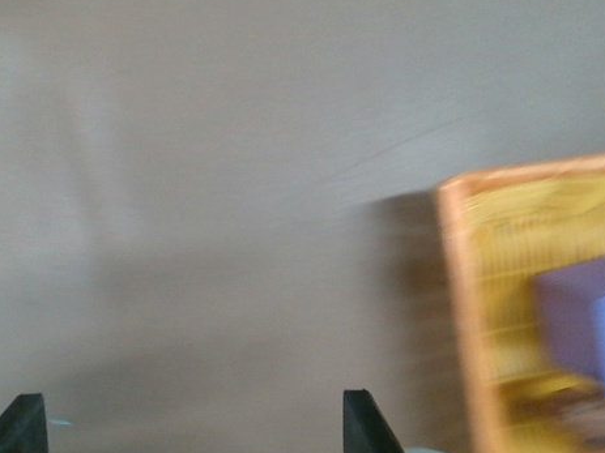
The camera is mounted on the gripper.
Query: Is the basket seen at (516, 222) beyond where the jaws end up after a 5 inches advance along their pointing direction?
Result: yep
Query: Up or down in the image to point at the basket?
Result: It's up.
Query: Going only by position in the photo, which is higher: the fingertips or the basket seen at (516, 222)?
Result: In the photo, the basket seen at (516, 222) appears higher than the fingertips.
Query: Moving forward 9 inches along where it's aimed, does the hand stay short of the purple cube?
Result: nope
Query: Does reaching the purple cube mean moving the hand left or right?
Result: The purple cube? right.
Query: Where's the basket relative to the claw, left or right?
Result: My answer: right.
